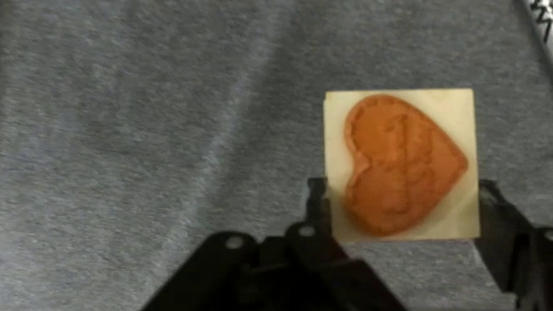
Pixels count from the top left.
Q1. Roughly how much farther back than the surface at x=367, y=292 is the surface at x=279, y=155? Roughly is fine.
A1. About 18 cm

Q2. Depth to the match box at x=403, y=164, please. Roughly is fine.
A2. About 15 cm

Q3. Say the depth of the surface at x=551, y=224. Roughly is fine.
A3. About 25 cm

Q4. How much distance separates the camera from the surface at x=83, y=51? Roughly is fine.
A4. About 28 cm

